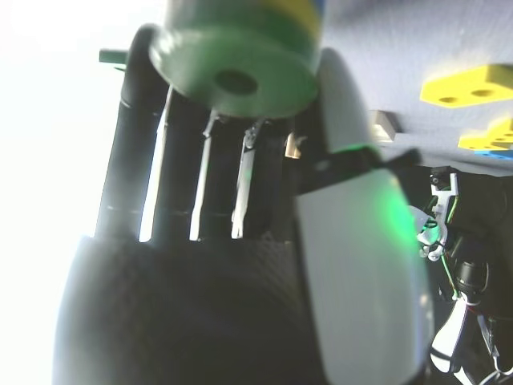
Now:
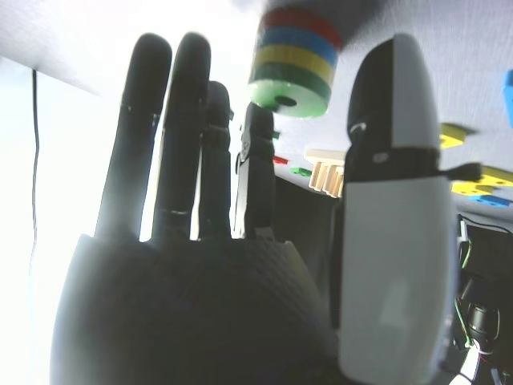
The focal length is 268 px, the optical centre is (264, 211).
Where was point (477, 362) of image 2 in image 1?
[464, 313]
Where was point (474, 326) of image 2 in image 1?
[462, 280]
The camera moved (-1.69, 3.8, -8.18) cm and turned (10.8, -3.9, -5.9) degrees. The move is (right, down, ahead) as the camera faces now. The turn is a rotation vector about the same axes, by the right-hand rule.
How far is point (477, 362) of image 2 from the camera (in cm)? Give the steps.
Match in image 1: (464, 313)
Lens distortion: too large to triangulate
Depth ≈ 60.7 cm
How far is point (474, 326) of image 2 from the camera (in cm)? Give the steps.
Match in image 1: (462, 280)
Lens distortion: too large to triangulate
Depth ≈ 59.5 cm
